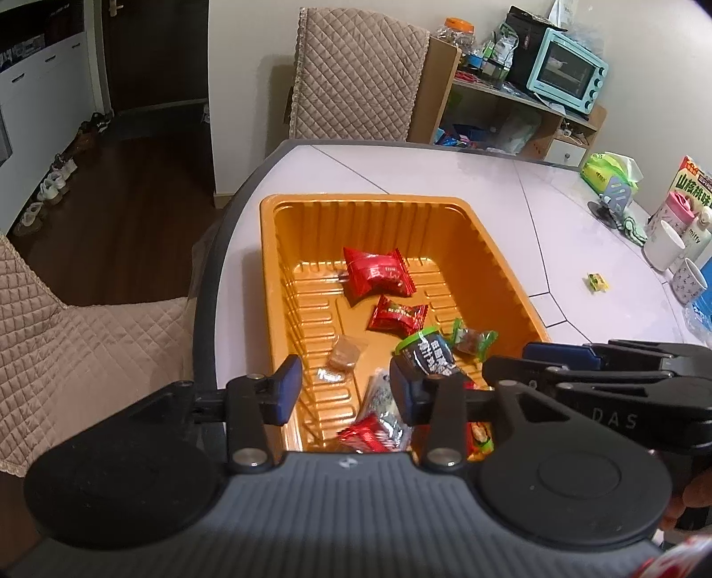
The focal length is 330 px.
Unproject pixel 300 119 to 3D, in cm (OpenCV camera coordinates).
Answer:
(-15.7, -54.1, 101.4)

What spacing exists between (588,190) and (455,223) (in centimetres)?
58.6

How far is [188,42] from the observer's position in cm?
183.9

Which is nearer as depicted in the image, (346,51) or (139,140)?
(346,51)

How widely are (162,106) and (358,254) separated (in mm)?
2858

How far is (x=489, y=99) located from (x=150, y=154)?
199.2 centimetres

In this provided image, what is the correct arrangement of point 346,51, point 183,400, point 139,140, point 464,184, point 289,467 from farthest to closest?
1. point 139,140
2. point 346,51
3. point 464,184
4. point 183,400
5. point 289,467

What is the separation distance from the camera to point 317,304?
302mm

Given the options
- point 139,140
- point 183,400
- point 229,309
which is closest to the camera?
point 183,400

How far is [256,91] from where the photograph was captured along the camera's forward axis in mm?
1128

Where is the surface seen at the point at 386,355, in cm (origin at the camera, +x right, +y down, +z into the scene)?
(3.4, 6.4, 28.0)

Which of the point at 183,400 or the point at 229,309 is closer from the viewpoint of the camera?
the point at 183,400

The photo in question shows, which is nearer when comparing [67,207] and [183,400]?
[183,400]

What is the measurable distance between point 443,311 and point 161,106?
293.3 centimetres

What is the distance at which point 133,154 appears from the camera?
1733 millimetres

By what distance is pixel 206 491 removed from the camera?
0.047 meters

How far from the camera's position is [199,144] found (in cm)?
183.7

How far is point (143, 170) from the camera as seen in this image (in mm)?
1620

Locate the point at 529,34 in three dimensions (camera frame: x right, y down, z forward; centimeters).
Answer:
(71.0, -95.7, 87.2)

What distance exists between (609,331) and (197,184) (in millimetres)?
1783

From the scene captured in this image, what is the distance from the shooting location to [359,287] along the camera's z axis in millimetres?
300

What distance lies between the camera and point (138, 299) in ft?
3.571

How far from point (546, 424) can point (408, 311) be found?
0.737 feet
